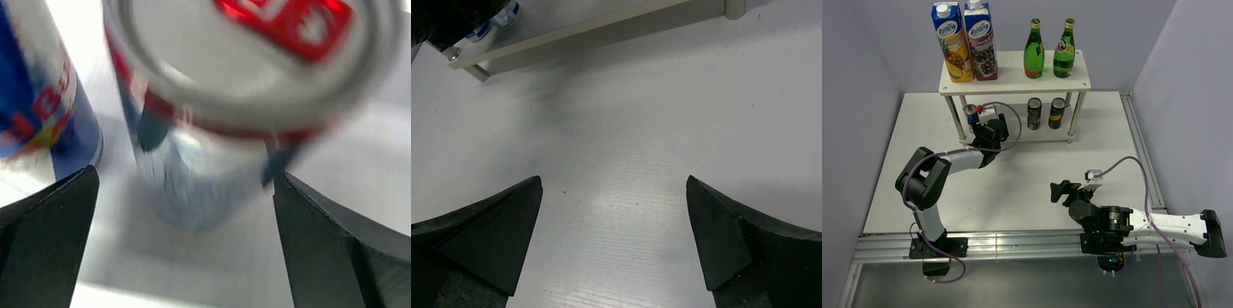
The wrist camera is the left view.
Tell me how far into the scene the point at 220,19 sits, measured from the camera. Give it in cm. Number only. 5.9
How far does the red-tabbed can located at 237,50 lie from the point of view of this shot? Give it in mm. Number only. 58
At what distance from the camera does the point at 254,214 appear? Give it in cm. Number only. 18.4
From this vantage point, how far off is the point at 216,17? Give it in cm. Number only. 5.9
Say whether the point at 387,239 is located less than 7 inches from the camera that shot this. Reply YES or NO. YES
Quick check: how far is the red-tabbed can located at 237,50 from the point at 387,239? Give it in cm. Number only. 5.4
